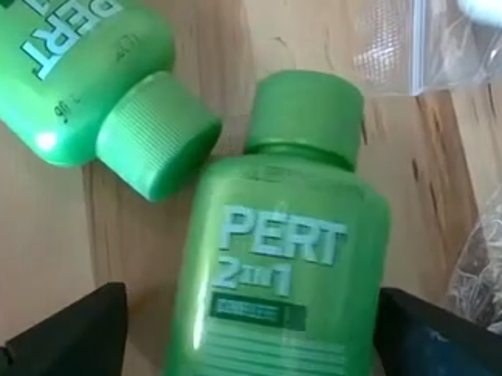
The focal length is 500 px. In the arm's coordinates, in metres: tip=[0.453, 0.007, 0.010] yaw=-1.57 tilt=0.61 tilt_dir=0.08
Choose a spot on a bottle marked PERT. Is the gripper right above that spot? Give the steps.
Bottle marked PERT: at (276, 319)
Where the gripper would land: (255, 317)
Error right in the image ~ 0.002 m
Error up in the image ~ -0.003 m
Image right, in the arm's axes = (cos(yaw), sin(yaw)) = (cos(-1.57), sin(-1.57)) = (0.001, -1.000)
Image up, in the arm's axes = (-sin(yaw), cos(yaw)) = (1.000, 0.001)
Move = error right * image right + error up * image up = 0.002 * (0.001, -1.000) + (-0.003) * (1.000, 0.001) = (-0.003, -0.002) m
Target = tip + move = (0.453, 0.007) + (-0.003, -0.002) = (0.450, 0.005) m
Length of the move = sqrt((-0.003)**2 + (-0.002)**2) = 0.004 m
Lined up (within 0.02 m)? 0.004 < 0.02, so yes
